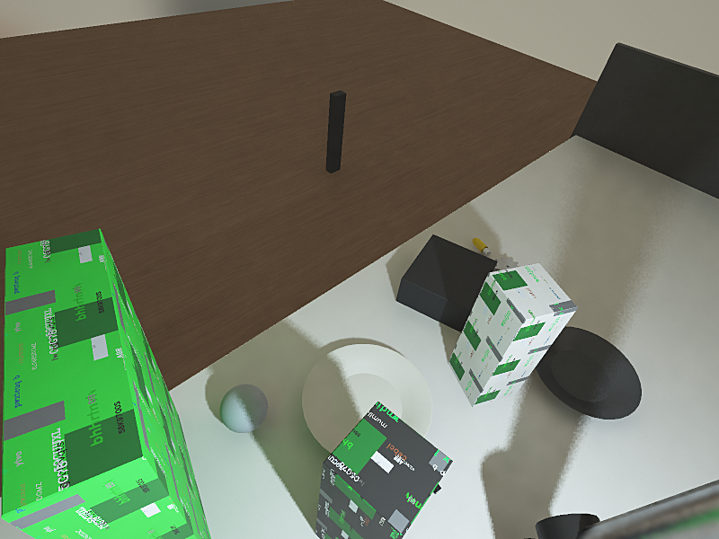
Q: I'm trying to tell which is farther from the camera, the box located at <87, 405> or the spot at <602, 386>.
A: the spot at <602, 386>
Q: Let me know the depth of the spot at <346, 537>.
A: 38.6 cm
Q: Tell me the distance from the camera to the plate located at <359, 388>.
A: 58.3 cm
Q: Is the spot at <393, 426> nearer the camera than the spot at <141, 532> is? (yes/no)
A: no
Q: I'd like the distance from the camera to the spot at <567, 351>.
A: 66.4 cm
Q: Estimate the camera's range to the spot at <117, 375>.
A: 24.0 cm
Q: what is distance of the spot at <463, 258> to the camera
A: 71.6 cm
